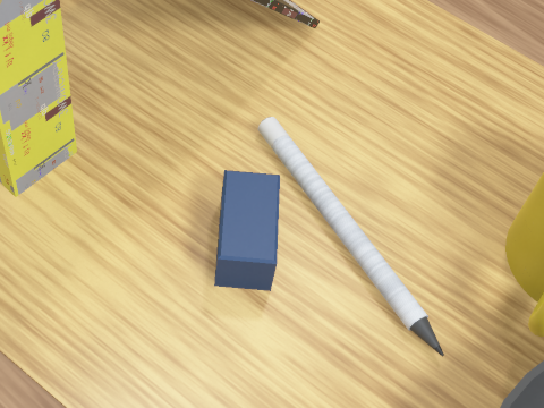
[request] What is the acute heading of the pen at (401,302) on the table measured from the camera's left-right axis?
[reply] ~57°.
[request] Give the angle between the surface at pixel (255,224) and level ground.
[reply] ~0°.
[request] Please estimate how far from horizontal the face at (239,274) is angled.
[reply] ~90°.
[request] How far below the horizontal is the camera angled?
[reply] ~57°.
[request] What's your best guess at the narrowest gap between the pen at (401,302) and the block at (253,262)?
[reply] ~0.6 in.
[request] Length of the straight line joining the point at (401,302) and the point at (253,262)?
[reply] ~2.8 in.
